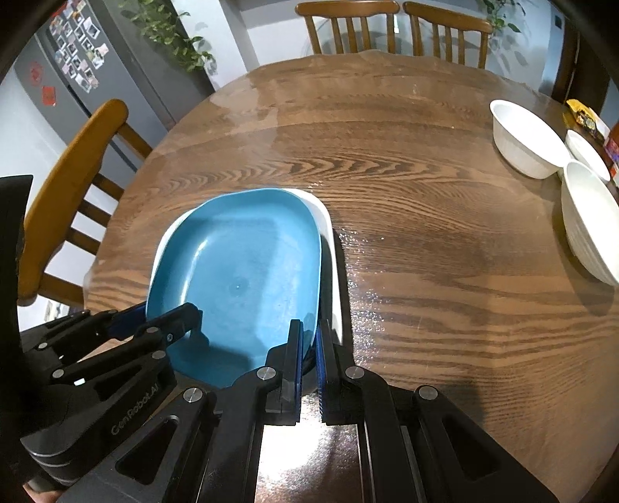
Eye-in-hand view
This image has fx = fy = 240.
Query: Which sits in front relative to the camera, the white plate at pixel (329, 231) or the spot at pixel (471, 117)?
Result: The white plate at pixel (329, 231).
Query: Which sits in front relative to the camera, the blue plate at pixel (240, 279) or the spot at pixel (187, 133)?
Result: The blue plate at pixel (240, 279).
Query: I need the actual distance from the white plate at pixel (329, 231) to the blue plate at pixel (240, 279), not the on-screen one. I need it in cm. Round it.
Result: 8 cm
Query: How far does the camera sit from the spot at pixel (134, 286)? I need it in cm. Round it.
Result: About 23 cm.
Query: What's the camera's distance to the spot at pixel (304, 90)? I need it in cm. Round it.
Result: It's roughly 32 cm from the lens.
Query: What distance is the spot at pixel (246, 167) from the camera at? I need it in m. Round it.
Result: The spot at pixel (246, 167) sits about 0.26 m away.
